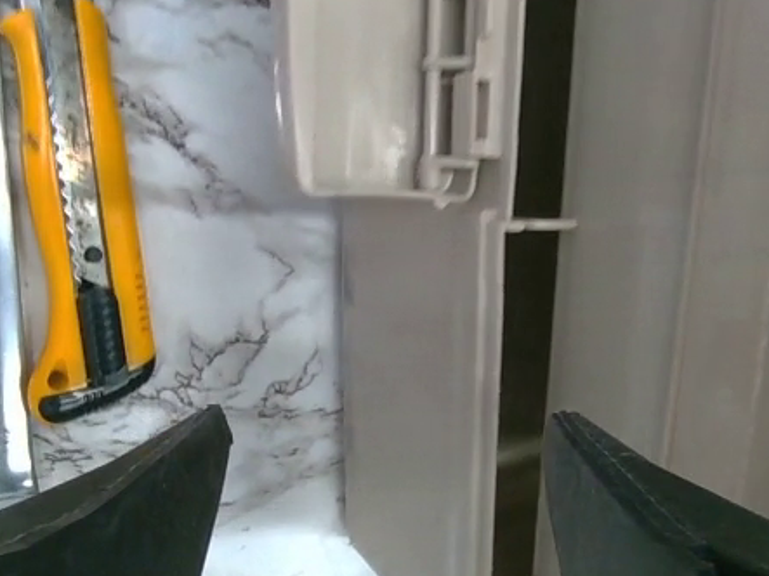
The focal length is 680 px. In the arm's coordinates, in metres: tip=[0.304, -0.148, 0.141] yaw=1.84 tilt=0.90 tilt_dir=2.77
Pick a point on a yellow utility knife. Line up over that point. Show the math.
Yellow utility knife: pixel (98, 353)
Spot straight below the gripper: (191, 341)
Error right in the image ≈ -0.036 m
Error up in the image ≈ 0.003 m
Image right, in the arm's axes = (cos(yaw), sin(yaw)) = (cos(1.84), sin(1.84)) = (-0.266, 0.964)
Image up, in the arm's axes = (-sin(yaw), cos(yaw)) = (-0.964, -0.266)
Move = error right × image right + error up × image up = -0.036 × (-0.266, 0.964) + 0.003 × (-0.964, -0.266) = (0.007, -0.036) m
Goal = tip + move = (0.304, -0.148) + (0.007, -0.036) = (0.311, -0.184) m
Length of the move = √(0.007² + (-0.036)²) = 0.037 m
Lined up already (within 0.02 m)? 0.037 ≥ 0.02, so no
